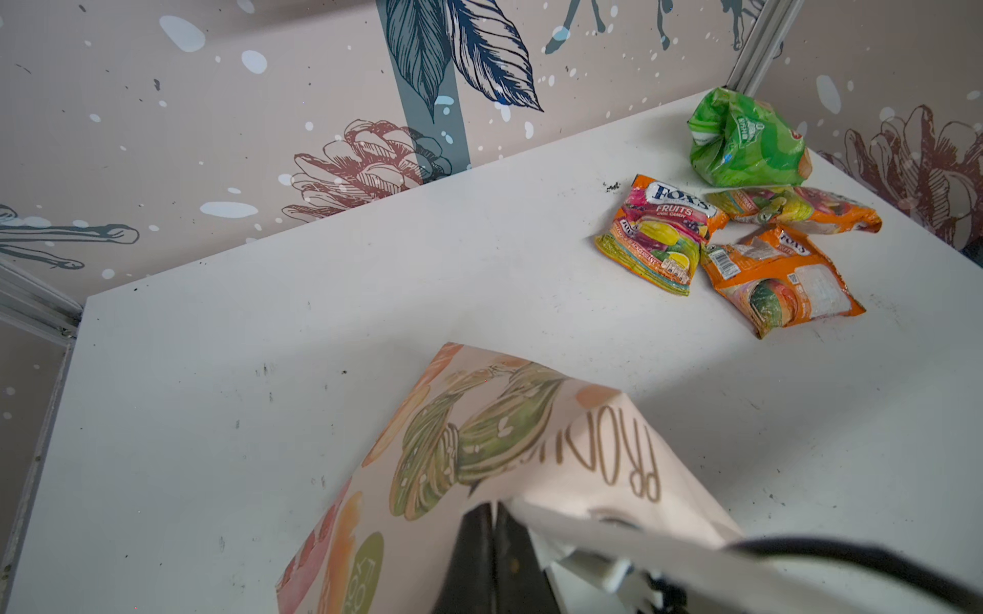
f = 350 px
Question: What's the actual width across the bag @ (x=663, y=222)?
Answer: 11.5 centimetres

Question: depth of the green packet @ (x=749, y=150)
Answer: 47.0 centimetres

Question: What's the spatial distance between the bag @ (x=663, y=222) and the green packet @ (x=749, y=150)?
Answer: 15.8 centimetres

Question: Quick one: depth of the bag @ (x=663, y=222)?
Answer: 45.3 centimetres

